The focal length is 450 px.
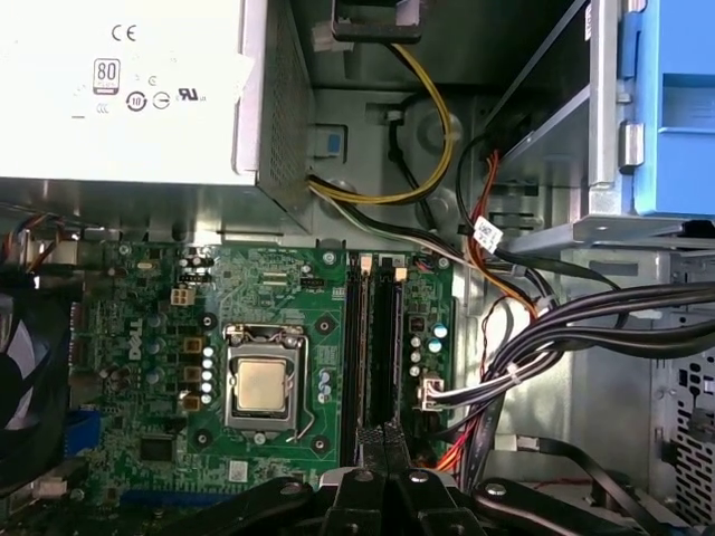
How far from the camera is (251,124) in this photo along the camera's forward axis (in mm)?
142

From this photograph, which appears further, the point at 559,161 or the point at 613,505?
the point at 613,505

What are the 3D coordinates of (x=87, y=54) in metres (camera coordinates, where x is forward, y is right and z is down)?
(0.144, -0.088, -0.072)

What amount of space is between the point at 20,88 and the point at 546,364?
23.6 centimetres

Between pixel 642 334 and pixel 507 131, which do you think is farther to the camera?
pixel 507 131

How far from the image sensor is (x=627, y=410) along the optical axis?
0.297 meters

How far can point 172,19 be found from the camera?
0.143 metres

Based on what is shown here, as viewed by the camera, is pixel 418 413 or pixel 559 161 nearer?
pixel 559 161

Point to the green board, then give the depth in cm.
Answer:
[146, 314], 27.6 cm

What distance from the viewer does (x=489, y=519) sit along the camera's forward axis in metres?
0.101

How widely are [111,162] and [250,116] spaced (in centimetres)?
4.8

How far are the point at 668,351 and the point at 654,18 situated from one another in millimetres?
122

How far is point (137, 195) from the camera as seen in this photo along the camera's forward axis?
17.0 centimetres

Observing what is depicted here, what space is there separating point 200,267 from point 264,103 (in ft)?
0.529

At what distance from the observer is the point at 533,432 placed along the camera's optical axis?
29.5 centimetres

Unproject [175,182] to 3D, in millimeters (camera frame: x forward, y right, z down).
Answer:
(143, -58, -29)

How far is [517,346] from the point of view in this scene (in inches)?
8.75

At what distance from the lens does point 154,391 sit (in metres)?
0.280
